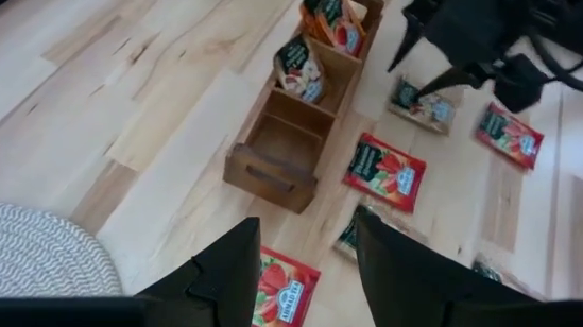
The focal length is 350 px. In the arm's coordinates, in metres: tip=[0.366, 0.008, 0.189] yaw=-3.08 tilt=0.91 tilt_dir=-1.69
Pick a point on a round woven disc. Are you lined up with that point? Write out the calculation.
Round woven disc: at (16, 248)
Going straight down, the gripper lands at: (237, 318)
Error right in the image ≈ -0.167 m
Error up in the image ≈ 0.040 m
Image right, in the arm's axes = (cos(yaw), sin(yaw)) = (cos(-3.08), sin(-3.08)) = (-0.998, -0.062)
Image up, in the arm's axes = (-sin(yaw), cos(yaw)) = (0.062, -0.998)
Move = error right * image right + error up * image up = -0.167 * (-0.998, -0.062) + 0.040 * (0.062, -0.998) = (0.169, -0.030) m
Goal = tip + move = (0.366, 0.008) + (0.169, -0.030) = (0.535, -0.022) m
Length of the move = sqrt(0.169^2 + (-0.030)^2) = 0.172 m
Lined up (within 0.02 m)? 0.172 >= 0.02, so no
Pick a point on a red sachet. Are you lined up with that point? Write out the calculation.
Red sachet: at (286, 296)
Going straight down, the gripper lands at: (237, 318)
Error right in the image ≈ 0.038 m
Error up in the image ≈ 0.017 m
Image right, in the arm's axes = (cos(yaw), sin(yaw)) = (cos(-3.08), sin(-3.08)) = (-0.998, -0.062)
Image up, in the arm's axes = (-sin(yaw), cos(yaw)) = (0.062, -0.998)
Move = error right * image right + error up * image up = 0.038 * (-0.998, -0.062) + 0.017 * (0.062, -0.998) = (-0.037, -0.019) m
Goal = tip + move = (0.366, 0.008) + (-0.037, -0.019) = (0.329, -0.011) m
Length of the move = sqrt((-0.037)^2 + (-0.019)^2) = 0.042 m
Lined up (within 0.02 m)? 0.042 >= 0.02, so no
